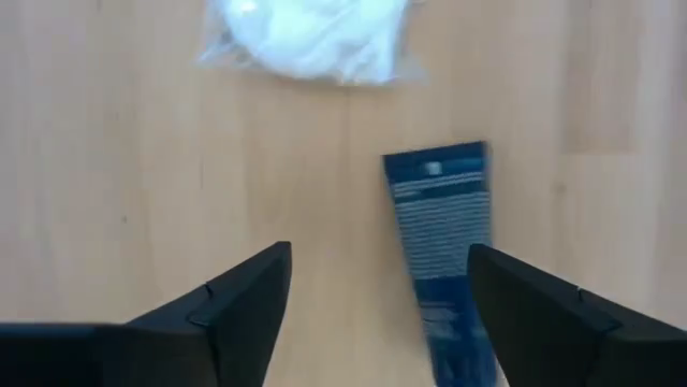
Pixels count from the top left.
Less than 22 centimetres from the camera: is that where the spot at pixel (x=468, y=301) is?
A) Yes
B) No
A
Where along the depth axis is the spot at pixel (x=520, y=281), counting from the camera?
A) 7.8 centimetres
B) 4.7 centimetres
A
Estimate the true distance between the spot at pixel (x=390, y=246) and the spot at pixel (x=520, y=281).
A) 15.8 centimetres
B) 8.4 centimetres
B
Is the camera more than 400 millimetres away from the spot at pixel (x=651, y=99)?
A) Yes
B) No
B
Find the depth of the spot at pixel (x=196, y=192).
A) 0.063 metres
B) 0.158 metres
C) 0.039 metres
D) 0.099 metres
B
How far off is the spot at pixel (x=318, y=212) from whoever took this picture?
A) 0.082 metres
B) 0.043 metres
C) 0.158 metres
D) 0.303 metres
C
